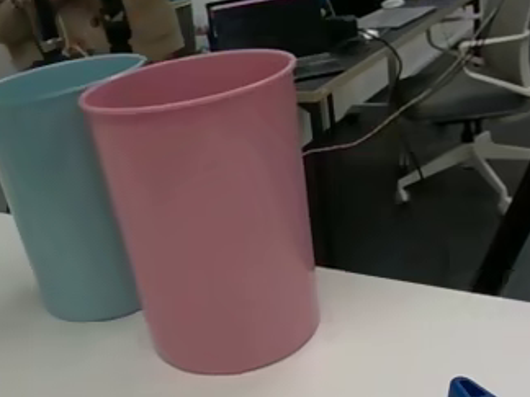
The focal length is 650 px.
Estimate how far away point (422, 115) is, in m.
2.239
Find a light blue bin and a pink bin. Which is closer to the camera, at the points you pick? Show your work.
Light blue bin: at (46, 160), depth ≈ 52.7 cm
Pink bin: at (206, 187), depth ≈ 43.1 cm
Compare the depths: 43.1 < 52.7
Closer: pink bin
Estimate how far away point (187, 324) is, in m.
0.486
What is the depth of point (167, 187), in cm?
43.4
